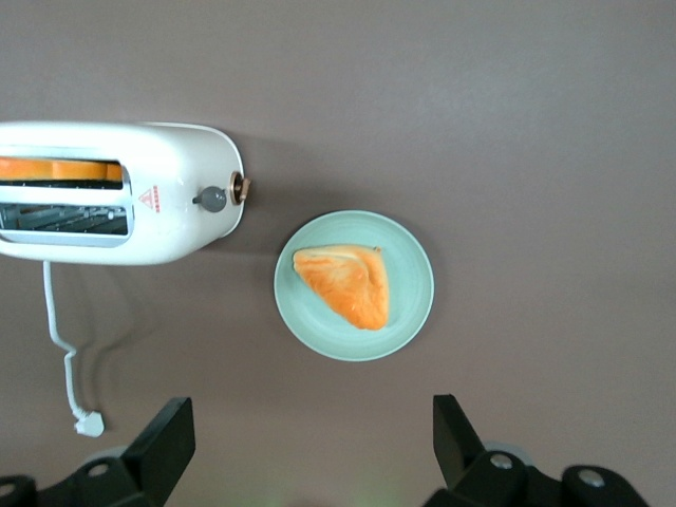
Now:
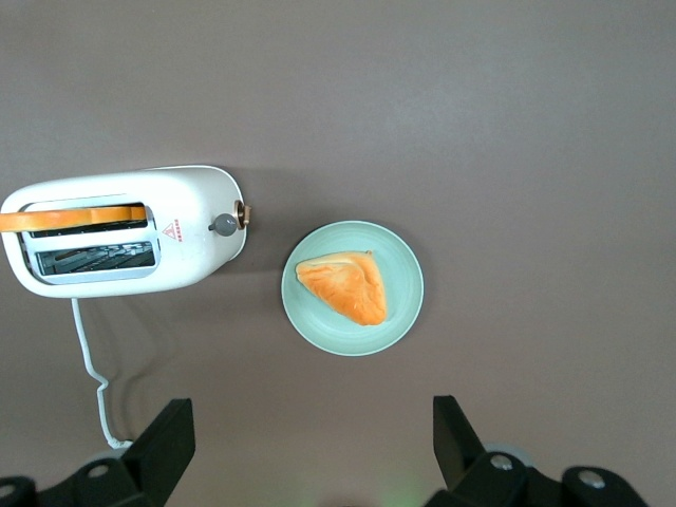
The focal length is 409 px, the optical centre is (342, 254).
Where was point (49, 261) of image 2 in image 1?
[10, 214]
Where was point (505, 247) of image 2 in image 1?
[532, 264]
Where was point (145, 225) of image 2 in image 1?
[120, 188]
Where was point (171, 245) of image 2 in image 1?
[147, 215]
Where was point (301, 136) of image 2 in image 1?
[318, 107]
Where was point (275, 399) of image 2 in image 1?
[254, 392]
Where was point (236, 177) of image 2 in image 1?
[238, 145]
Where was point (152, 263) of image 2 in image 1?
[125, 232]
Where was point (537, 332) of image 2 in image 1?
[552, 362]
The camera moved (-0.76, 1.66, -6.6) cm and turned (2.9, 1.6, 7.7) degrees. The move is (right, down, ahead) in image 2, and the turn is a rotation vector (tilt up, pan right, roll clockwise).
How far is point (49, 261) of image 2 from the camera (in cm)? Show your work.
In image 1: (10, 214)
Lens distortion: small
With the camera's turn undone = (10, 214) rotated by (-2.9, -1.6, -7.7) degrees = (-10, 281)
Parallax in x = -10 - 49 = -59 px
Pixels from centre = -10 - 342 = -352 px
Depth = (focal length * move right - pixels from centre * move ahead) / parallax = (409 * (-0.76) - (-352) * (-6.6)) / (-59) = (-310.84 - 2323.2) / (-59) = -2634.04 / (-59) = 44.6 cm
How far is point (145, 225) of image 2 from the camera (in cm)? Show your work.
In image 1: (120, 188)
Lens distortion: small
With the camera's turn undone = (120, 188) rotated by (-2.9, -1.6, -7.7) degrees = (101, 239)
Parallax in x = 101 - 145 = -44 px
Pixels from centre = 101 - 342 = -241 px
Depth = (focal length * move right - pixels from centre * move ahead) / parallax = (409 * (-0.76) - (-241) * (-6.6)) / (-44) = (-310.84 - 1590.6) / (-44) = -1901.44 / (-44) = 43.2 cm
